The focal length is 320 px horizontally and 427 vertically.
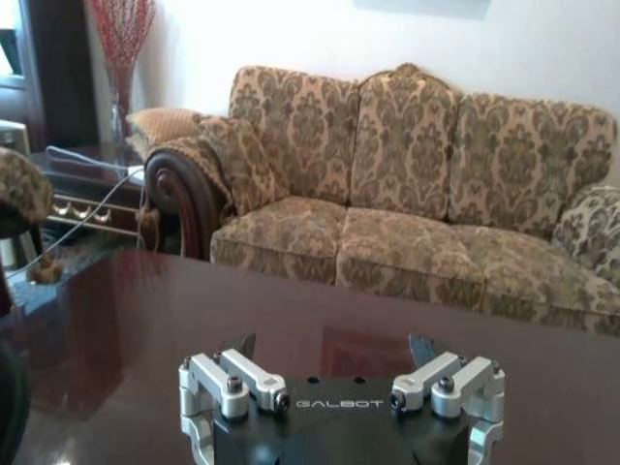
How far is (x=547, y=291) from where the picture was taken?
45.30 inches

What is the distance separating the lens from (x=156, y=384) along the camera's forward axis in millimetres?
538

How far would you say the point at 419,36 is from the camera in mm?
1877

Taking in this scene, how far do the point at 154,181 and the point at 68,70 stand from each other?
133.0 centimetres

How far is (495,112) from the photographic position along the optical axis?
5.359ft

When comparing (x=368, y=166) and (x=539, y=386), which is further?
(x=368, y=166)

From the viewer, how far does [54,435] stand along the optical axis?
446 mm

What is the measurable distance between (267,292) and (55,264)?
2.883 feet

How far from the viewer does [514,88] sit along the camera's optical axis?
6.067 ft

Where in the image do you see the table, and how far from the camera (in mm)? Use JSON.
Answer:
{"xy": [126, 320], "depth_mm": 671}

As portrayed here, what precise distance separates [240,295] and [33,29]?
6.670 ft

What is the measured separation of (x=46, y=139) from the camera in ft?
6.43

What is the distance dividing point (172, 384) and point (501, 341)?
0.71 m

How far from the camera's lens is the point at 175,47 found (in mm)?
2111

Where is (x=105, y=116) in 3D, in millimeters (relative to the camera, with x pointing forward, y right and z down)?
(2300, -1526, -650)

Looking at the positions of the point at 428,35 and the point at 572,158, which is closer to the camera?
the point at 572,158

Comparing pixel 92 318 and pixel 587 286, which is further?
pixel 587 286

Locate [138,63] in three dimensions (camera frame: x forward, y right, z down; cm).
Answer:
(217.8, -121.6, -89.3)
